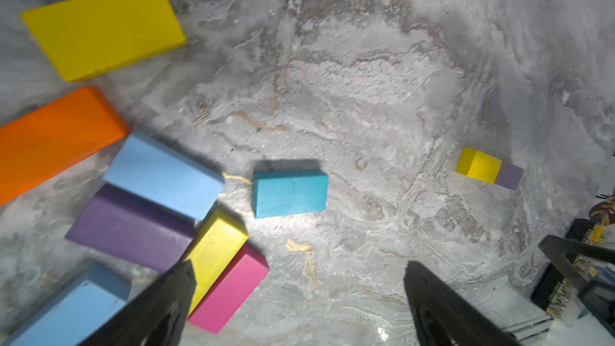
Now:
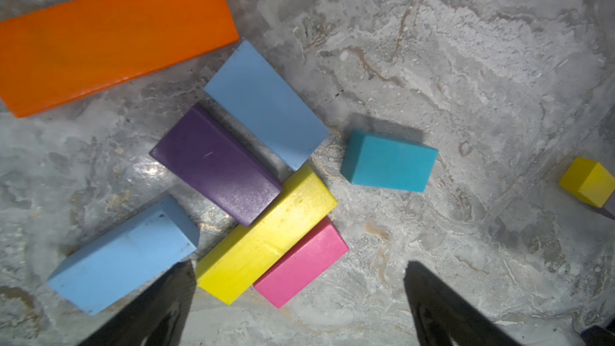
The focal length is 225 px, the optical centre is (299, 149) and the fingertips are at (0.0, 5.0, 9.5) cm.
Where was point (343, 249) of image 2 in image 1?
[263, 270]
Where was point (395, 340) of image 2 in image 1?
[344, 333]
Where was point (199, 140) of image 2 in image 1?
[108, 215]
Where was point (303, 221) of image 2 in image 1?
[221, 257]
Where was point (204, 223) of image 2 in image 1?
[135, 277]
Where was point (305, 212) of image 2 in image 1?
[220, 249]
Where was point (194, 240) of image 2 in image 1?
[123, 295]
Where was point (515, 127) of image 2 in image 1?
[401, 137]
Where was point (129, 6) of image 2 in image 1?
[22, 135]
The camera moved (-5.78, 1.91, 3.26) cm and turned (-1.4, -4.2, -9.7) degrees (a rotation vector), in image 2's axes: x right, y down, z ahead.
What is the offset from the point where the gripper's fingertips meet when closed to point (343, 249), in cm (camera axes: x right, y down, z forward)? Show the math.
Match in image 1: (263, 270)
Lens distortion: small
Corrected for the turn = (263, 270) rotated by (1.4, 4.2, 9.7) degrees = (261, 255)
Shift in x = 261 − 343 = -82 px
Pixels from centre = 261 − 299 = -38 px
Depth = (focal length × move right − pixels from centre × move ahead) / shift = (225 × (-5.78) − (-38) × 3.26) / (-82) = (-1300.5 − (-123.88)) / (-82) = -1176.62 / (-82) = 14.3 cm
Right of the camera ≈ 2.8 cm
Down from the camera ≈ 6.0 cm
Offset = (right, down, depth) − fingertips = (2.8, 6.0, 14.3) − (0.0, 5.0, 9.5) = (2.8, 1.0, 4.8) cm
If I closed now, would that point be between the fingertips? no
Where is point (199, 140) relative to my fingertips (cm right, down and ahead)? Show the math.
Match in image 1: (108, 215)
Lens distortion: small
Corrected for the turn = (108, 215) rotated by (1.4, 4.2, 9.7) degrees = (128, 176)
Shift in x = 128 − 199 = -71 px
Pixels from centre = 128 − 299 = -171 px
Depth = (focal length × move right − pixels from centre × move ahead) / shift = (225 × (-5.78) − (-171) × 3.26) / (-71) = (-1300.5 − (-557.46)) / (-71) = -743.04 / (-71) = 10.5 cm
Right of the camera = (x − centre x) × depth / focal length = (199 − 299) × 10.5 / 225 = -4.7 cm
Down from the camera = (y − centre y) × depth / focal length = (140 − 149) × 10.5 / 225 = -0.4 cm
Offset = (right, down, depth) − fingertips = (-4.7, -0.4, 10.5) − (0.0, 5.0, 9.5) = (-4.7, -5.4, 1.0) cm
If I closed now, would that point be between the fingertips? no
